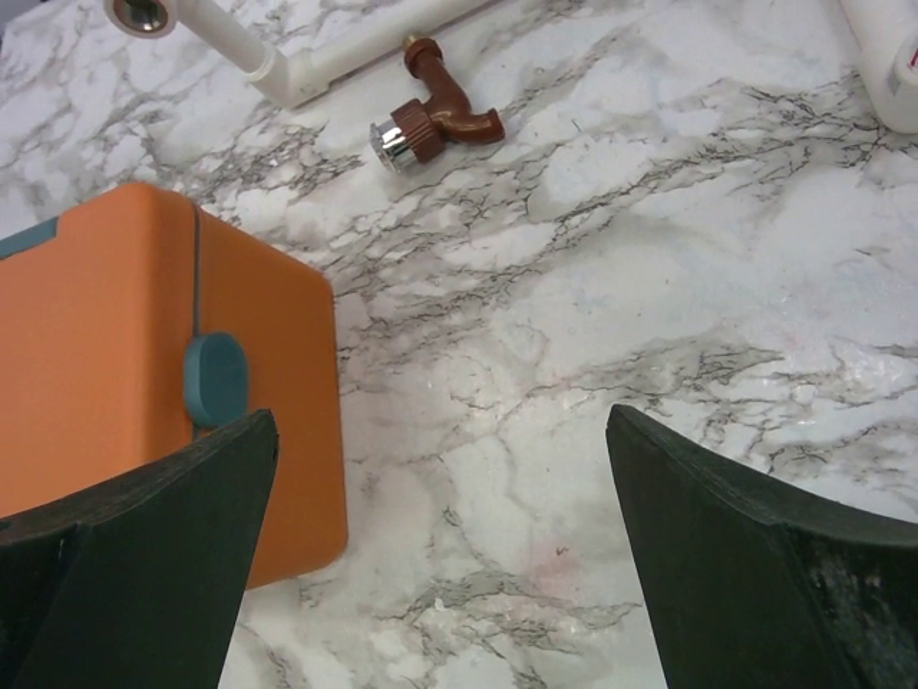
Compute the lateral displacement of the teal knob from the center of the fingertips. 11.3cm left
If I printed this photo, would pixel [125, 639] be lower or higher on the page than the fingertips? lower
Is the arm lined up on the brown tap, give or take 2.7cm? no
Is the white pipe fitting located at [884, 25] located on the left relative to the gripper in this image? no
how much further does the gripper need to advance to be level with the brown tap 26.5cm
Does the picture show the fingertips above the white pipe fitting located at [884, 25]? no
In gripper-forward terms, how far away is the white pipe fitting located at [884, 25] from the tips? 21.0cm
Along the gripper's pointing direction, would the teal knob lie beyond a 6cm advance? yes
